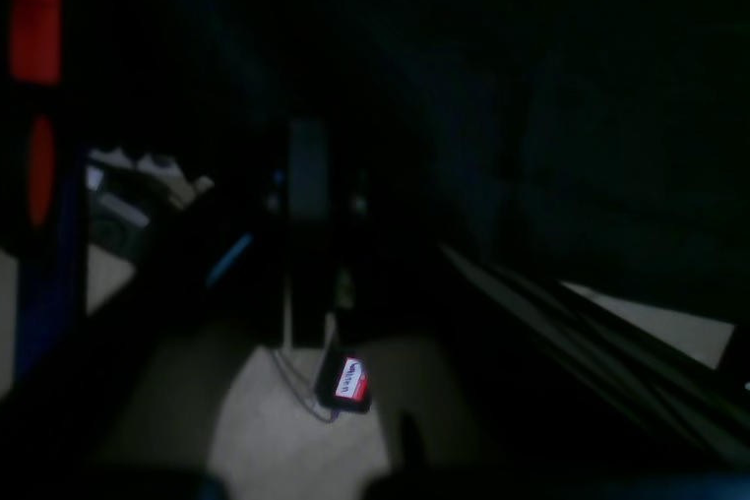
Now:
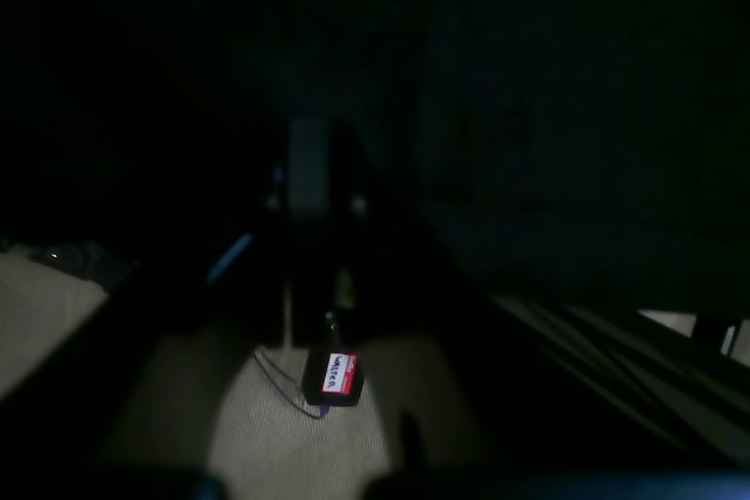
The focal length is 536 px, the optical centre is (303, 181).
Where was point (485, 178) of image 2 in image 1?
[574, 180]
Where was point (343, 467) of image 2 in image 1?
[347, 476]
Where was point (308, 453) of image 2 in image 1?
[314, 458]
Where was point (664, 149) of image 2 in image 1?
[722, 173]
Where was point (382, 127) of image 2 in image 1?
[499, 129]
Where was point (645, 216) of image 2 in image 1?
[700, 227]
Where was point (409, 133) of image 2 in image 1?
[519, 136]
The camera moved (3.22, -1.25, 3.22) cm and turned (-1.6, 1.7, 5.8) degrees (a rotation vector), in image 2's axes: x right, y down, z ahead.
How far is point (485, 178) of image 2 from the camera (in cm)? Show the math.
Match in image 1: (574, 180)
Lens distortion: small
Corrected for the turn = (574, 180) rotated by (1.6, -1.7, -5.8) degrees = (552, 139)
Shift in x = 552 - 485 = 67 px
Pixels from centre = 552 - 303 = 249 px
Depth = (focal length * move right - pixels from centre * move ahead) / shift = (536 * 3.22 - 249 * 3.22) / 67 = (1725.92 - 801.78) / 67 = 924.14 / 67 = 13.8 cm
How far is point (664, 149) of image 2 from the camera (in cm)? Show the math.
Match in image 1: (722, 173)
Lens distortion: small
Corrected for the turn = (722, 173) rotated by (1.6, -1.7, -5.8) degrees = (694, 118)
Shift in y = 118 - 149 = -31 px
Pixels from centre = 118 - 181 = -63 px
Depth = (focal length * move down - pixels from centre * move ahead) / shift = (536 * (-1.25) - (-63) * 3.22) / (-31) = (-670 - (-202.86)) / (-31) = -467.14 / (-31) = 15.1 cm
